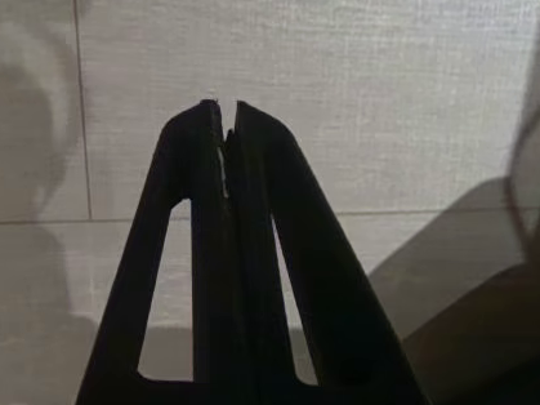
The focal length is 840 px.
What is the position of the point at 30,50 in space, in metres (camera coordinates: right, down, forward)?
(-0.126, -0.081, 0.427)

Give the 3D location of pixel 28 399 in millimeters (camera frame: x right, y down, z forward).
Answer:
(-151, 123, 514)

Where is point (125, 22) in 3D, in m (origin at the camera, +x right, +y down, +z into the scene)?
(-0.075, -0.094, 0.428)

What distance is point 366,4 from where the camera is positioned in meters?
0.439

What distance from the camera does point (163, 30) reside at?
16.98 inches

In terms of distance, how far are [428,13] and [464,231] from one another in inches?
5.11

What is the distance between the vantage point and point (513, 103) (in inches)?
18.54

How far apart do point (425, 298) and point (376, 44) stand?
6.24 inches

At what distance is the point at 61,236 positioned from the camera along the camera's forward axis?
0.472m

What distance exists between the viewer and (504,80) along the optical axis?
0.465 meters

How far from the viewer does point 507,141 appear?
0.479 metres

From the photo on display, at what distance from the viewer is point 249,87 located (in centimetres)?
45.0

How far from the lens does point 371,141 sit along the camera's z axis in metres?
0.470

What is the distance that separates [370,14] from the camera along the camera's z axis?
44.1cm
